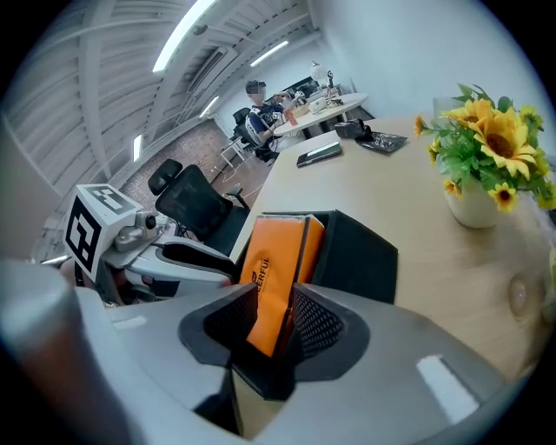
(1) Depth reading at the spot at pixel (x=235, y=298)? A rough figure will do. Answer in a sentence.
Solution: It's about 3 inches away.
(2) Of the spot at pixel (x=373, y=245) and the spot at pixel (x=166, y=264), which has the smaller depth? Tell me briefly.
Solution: Closer: the spot at pixel (x=166, y=264)
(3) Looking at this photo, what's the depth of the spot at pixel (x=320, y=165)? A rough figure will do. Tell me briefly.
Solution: 15 inches, roughly.
